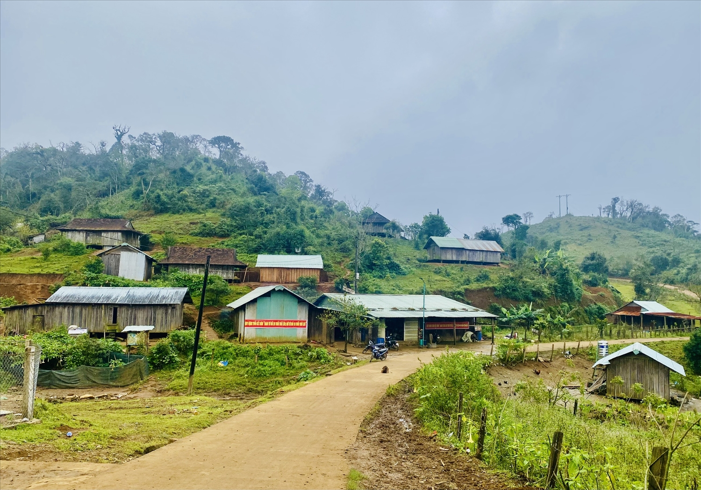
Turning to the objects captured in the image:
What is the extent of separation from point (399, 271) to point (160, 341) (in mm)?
37566

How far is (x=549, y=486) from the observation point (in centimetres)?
707

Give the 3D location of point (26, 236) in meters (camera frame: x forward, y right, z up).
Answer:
(56.00, -42.20, 1.06)

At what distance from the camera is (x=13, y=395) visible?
1223 cm

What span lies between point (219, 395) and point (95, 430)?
9.32 m

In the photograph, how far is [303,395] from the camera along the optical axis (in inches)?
656

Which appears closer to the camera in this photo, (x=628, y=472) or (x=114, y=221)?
(x=628, y=472)

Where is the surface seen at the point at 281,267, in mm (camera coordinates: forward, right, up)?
(48469, -7769, -2555)

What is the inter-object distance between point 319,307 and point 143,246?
33.8 m

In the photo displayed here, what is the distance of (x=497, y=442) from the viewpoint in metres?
9.53

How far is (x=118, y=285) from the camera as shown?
126ft

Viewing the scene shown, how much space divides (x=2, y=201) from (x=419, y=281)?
73700mm

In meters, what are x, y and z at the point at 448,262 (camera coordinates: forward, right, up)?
(66.00, 15.10, -2.62)

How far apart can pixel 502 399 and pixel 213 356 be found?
53.2 ft

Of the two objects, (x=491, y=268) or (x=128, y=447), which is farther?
(x=491, y=268)

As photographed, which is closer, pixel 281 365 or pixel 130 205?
pixel 281 365

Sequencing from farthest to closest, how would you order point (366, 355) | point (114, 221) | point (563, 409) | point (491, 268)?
point (491, 268), point (114, 221), point (366, 355), point (563, 409)

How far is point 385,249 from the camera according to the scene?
2338 inches

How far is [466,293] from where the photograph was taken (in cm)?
5081

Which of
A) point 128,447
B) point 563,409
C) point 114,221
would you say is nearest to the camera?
point 128,447

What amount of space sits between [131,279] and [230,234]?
20679 millimetres

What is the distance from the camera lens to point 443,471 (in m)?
8.88

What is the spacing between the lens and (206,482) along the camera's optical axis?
7.84m
